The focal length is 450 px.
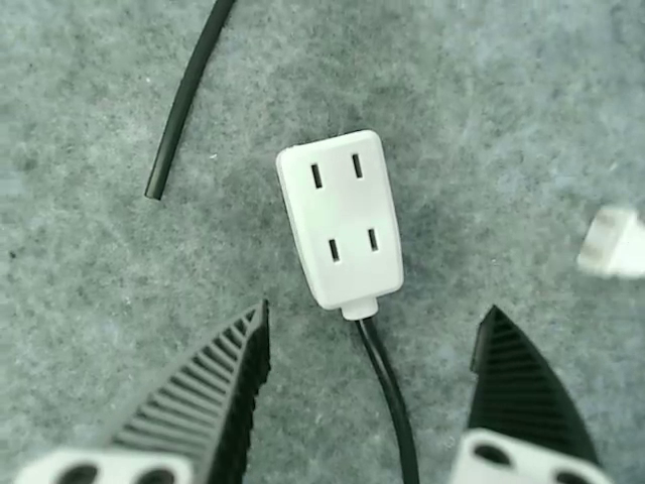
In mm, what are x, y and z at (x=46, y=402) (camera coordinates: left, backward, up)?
(84, -139, -49)

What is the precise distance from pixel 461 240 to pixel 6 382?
5.96 inches

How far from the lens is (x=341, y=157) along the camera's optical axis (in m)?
0.13

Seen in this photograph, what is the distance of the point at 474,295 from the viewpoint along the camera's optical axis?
15.8 cm

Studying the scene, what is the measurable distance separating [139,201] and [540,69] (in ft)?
0.47

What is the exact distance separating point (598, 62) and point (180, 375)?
0.17 meters

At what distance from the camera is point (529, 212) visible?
16.1cm

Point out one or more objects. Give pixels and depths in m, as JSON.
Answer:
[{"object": "white outlet socket", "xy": [344, 221], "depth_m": 0.130}]

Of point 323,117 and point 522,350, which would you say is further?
point 323,117

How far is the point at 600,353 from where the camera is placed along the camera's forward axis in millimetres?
165

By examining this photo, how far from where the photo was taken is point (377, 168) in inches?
5.10

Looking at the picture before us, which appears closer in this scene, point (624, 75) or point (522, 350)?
point (522, 350)

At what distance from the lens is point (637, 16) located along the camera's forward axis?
0.17 metres

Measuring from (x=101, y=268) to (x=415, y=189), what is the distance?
4.13 inches

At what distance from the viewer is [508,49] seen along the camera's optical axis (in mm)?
161

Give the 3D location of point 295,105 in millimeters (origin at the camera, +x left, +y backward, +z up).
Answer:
(8, -150, 45)

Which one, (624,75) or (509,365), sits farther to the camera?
(624,75)

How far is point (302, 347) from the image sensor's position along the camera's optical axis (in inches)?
5.88
